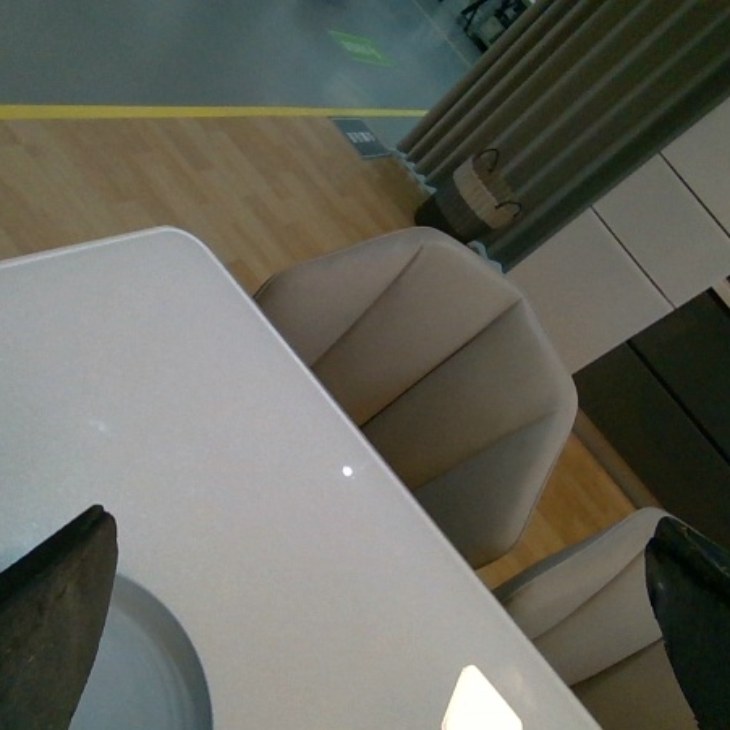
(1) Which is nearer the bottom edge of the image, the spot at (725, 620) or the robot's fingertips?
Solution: the spot at (725, 620)
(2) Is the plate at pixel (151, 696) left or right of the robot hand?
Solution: left
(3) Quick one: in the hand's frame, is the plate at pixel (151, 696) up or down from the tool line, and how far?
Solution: down: 12.7 inches
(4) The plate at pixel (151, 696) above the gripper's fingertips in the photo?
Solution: no
